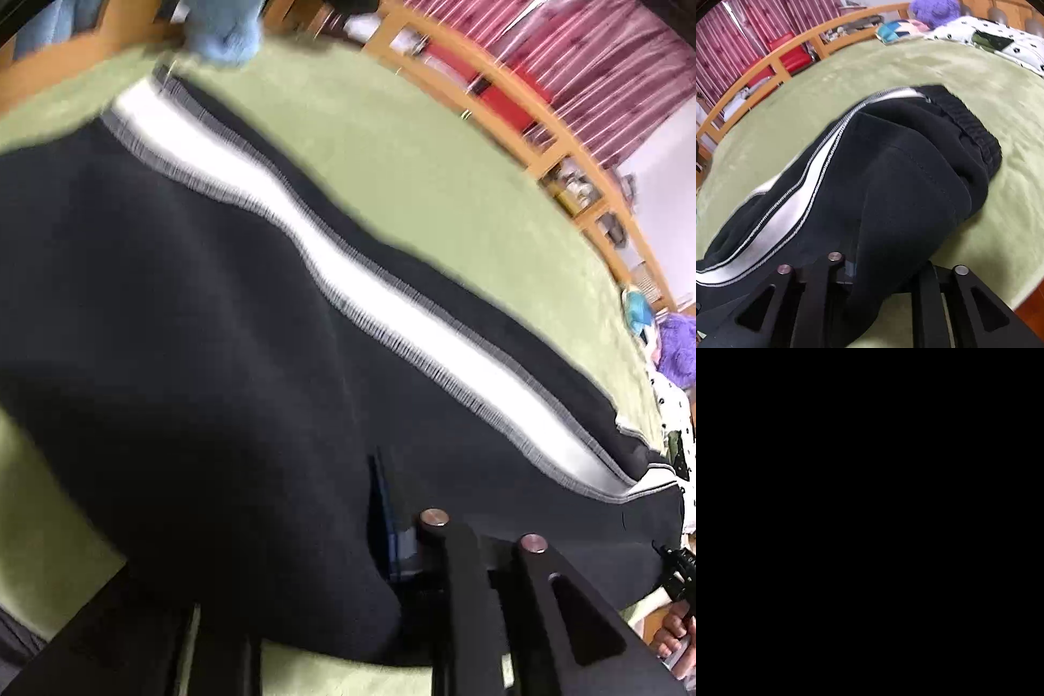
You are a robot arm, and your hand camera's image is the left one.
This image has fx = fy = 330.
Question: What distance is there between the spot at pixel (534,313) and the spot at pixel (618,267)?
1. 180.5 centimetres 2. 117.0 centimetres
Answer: 2.

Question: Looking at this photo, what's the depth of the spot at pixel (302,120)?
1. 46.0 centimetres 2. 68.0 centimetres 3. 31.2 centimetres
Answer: 3.

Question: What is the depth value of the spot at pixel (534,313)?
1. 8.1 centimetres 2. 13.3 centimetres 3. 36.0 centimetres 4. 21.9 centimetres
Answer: 3.

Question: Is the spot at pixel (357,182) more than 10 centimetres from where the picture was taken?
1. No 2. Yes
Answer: 2.

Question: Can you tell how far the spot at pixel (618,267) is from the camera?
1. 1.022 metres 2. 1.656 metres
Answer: 1.

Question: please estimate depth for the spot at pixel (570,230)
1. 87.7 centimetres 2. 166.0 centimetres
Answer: 1.

